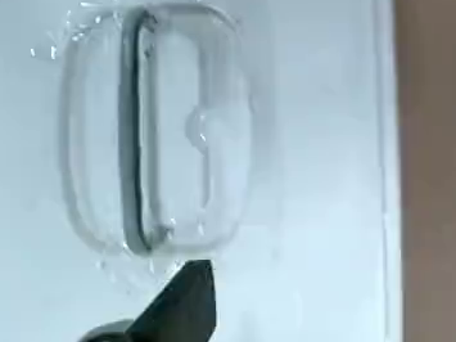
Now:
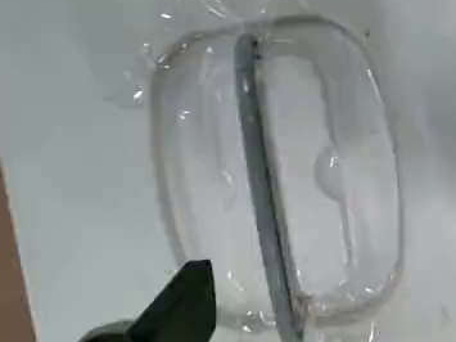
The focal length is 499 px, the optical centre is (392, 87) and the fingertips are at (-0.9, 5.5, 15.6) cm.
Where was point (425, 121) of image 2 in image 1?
[276, 97]
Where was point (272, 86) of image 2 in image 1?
[161, 55]
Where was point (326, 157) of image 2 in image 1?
[196, 116]
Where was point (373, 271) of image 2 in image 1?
[223, 214]
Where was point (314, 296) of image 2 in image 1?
[173, 228]
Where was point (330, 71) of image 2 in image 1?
[210, 49]
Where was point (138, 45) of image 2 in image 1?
[61, 14]
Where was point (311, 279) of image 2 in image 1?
[173, 214]
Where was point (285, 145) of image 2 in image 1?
[165, 103]
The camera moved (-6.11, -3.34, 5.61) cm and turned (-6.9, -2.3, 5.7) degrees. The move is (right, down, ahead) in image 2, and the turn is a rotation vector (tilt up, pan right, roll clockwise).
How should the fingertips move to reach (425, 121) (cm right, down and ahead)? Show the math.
Same point in image 1: (276, 97)
Lens distortion: small
Without the rotation = (276, 97) rotated by (6.9, 2.3, -5.7) degrees = (295, 47)
Disparity in x = 295 - 425 = -130 px
Pixels from centre = 295 - 392 = -97 px
Depth = (focal length * move right - pixels from centre * move ahead) / disparity = (499 * (-6.11) - (-97) * 5.61) / (-130) = (-3048.89 - (-544.17)) / (-130) = -2504.72 / (-130) = 19.3 cm
Right of the camera = (x - centre x) * depth / focal length = (425 - 392) * 19.3 / 499 = 1.3 cm
Down from the camera = (y - centre y) * depth / focal length = (121 - 87) * 19.3 / 499 = 1.3 cm
Offset = (right, down, depth) - fingertips = (1.3, 1.3, 19.3) - (-0.9, 5.5, 15.6) = (2.2, -4.2, 3.7) cm
Between the fingers? no
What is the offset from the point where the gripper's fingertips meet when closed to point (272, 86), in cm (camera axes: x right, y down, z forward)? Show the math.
Same point in image 1: (161, 55)
Lens distortion: small
Without the rotation = (161, 55) rotated by (6.9, 2.3, -5.7) degrees = (177, 17)
Disparity in x = 177 - 272 = -95 px
Pixels from centre = 177 - 392 = -215 px
Depth = (focal length * move right - pixels from centre * move ahead) / disparity = (499 * (-6.11) - (-215) * 5.61) / (-95) = (-3048.89 - (-1206.15)) / (-95) = -1842.74 / (-95) = 19.4 cm
Right of the camera = (x - centre x) * depth / focal length = (272 - 392) * 19.4 / 499 = -4.7 cm
Down from the camera = (y - centre y) * depth / focal length = (86 - 87) * 19.4 / 499 = 0.0 cm
Offset = (right, down, depth) - fingertips = (-4.7, 0.0, 19.4) - (-0.9, 5.5, 15.6) = (-3.8, -5.5, 3.8) cm
Between the fingers? no
